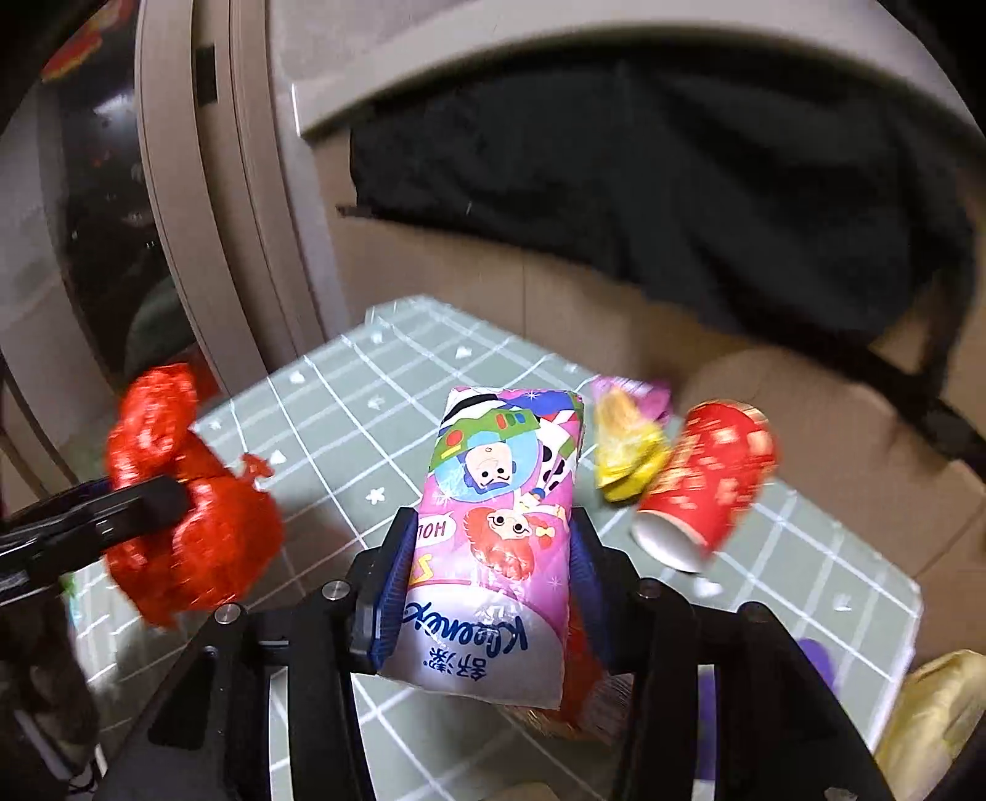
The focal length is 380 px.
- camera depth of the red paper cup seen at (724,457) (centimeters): 16.9
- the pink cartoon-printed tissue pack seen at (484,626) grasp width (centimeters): 4.3
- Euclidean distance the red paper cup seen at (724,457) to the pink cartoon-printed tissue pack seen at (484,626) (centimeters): 15.2
